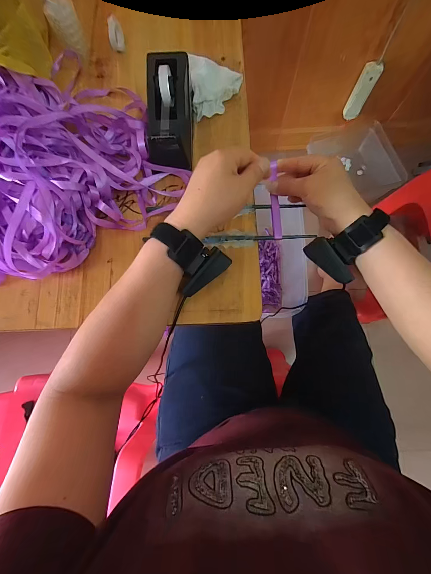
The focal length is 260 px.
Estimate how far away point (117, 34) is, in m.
0.425
